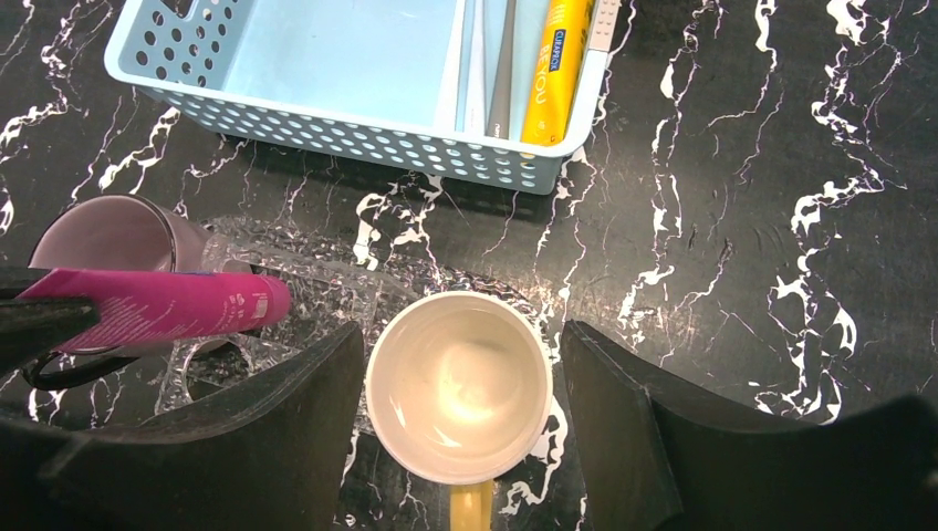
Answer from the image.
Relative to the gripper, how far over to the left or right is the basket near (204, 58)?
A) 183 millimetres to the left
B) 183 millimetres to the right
A)
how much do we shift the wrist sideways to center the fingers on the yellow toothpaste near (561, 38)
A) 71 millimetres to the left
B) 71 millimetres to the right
B)
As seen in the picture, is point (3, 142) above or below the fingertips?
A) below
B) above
B)
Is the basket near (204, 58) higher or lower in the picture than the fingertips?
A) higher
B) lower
A)
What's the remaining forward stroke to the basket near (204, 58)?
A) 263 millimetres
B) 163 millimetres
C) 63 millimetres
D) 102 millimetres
A)
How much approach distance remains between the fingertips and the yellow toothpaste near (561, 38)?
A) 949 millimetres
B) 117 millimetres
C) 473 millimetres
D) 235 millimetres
D)
